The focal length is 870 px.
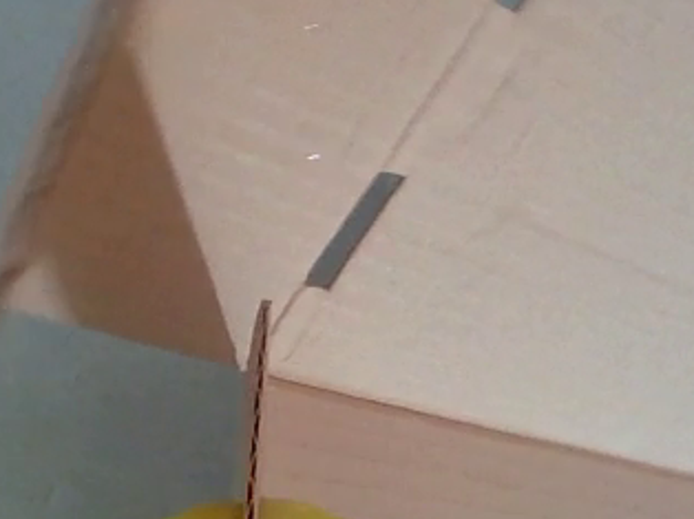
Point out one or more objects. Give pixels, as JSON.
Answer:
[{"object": "paper box", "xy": [564, 133]}]

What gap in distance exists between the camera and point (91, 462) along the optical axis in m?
0.186

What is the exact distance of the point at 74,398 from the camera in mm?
190

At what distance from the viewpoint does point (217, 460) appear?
0.200 meters

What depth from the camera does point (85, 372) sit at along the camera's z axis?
193 mm

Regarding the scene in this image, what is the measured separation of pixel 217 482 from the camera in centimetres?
19.8

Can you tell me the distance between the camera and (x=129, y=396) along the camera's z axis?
0.643 feet

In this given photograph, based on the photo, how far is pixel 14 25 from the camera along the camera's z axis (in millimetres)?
218
